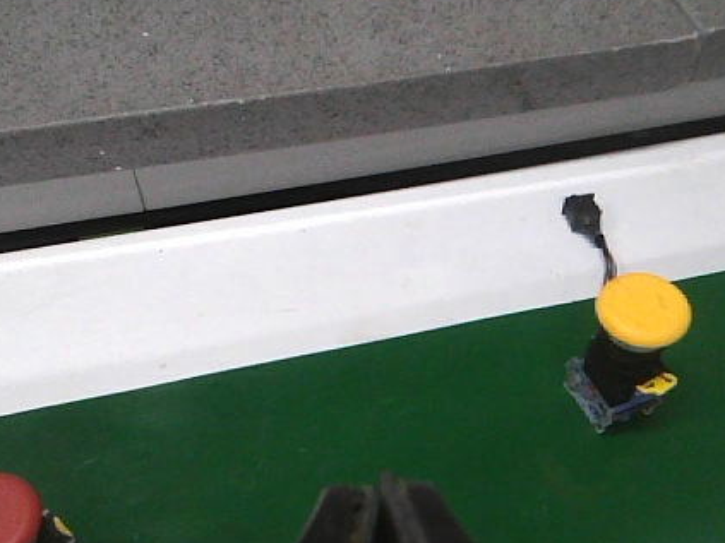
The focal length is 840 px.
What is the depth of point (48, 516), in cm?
30.6
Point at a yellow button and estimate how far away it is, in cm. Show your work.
Pixel: (643, 312)
Opposite edges: (597, 310), (691, 310)
Size in pixels = 691 - 597 = 94 px
Physical size: about 3.7 cm
Depth = focal length * physical size / size in pixels = 840 * 3.7 / 94 = 33.1 cm
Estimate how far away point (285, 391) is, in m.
0.407
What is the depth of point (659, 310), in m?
0.347
